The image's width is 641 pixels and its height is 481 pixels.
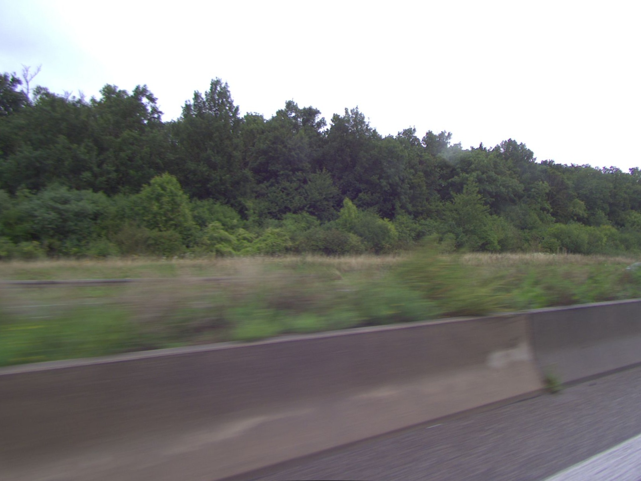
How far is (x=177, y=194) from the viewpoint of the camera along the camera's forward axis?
31.2m

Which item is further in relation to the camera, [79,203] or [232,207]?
[232,207]

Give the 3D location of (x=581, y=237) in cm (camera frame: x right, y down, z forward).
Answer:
(3431, -35, 5124)

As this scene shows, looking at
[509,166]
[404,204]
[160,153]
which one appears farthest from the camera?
[509,166]

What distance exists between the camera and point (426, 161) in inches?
2206

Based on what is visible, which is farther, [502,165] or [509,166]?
[509,166]

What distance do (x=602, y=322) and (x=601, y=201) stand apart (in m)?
87.8

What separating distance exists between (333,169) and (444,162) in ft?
79.5

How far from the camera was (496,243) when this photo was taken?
47244 millimetres

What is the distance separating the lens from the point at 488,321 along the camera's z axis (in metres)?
4.00

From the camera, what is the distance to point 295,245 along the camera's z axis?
32.7m

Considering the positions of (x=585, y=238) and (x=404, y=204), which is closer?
(x=404, y=204)

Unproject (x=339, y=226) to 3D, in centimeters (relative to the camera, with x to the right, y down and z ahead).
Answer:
(207, -138, 4158)

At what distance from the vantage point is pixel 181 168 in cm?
4138

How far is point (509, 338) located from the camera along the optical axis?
13.2 feet

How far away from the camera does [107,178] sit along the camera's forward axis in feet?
123

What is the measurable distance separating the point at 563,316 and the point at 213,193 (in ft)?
131

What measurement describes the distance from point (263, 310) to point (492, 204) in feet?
229

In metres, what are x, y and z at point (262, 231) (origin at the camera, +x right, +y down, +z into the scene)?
(-4.73, -0.73, 32.45)

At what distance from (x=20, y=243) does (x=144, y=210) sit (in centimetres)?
784

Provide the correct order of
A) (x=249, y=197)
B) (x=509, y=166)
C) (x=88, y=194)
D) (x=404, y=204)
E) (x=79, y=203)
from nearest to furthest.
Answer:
(x=79, y=203), (x=88, y=194), (x=249, y=197), (x=404, y=204), (x=509, y=166)

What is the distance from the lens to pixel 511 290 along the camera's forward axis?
469cm

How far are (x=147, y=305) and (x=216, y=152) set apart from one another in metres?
39.0
